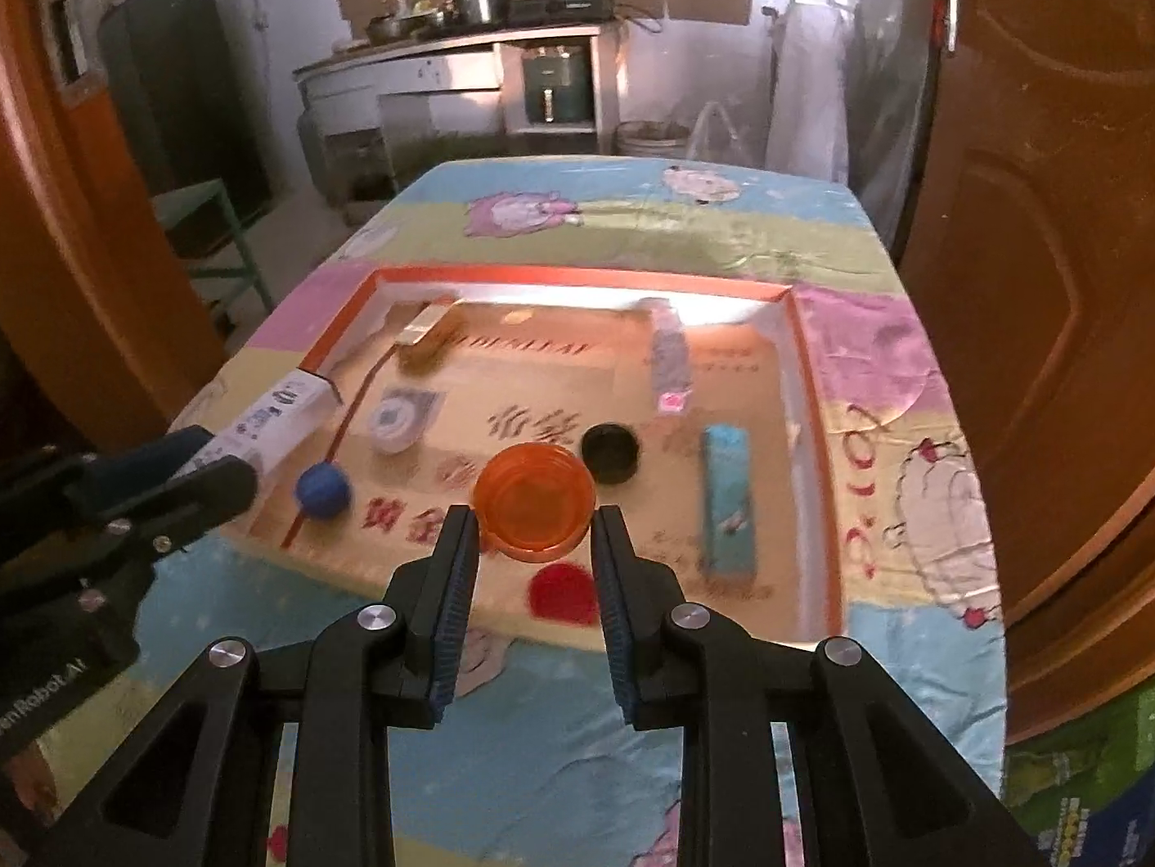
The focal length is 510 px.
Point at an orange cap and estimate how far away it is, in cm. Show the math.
Pixel: (536, 495)
Edge pixels: (517, 559), (548, 444)
Apparent size = sqrt((548 - 517)^2 + (559 - 444)^2) = 119 px
True size ≈ 3.0 cm
Depth = focal length * true size / apparent size = 510 * 3.0 / 119 = 12.9 cm
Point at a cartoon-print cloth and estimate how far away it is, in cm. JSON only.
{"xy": [531, 787], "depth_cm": 14.9}
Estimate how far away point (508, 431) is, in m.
0.271
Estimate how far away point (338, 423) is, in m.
0.288
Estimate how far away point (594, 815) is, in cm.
13.8
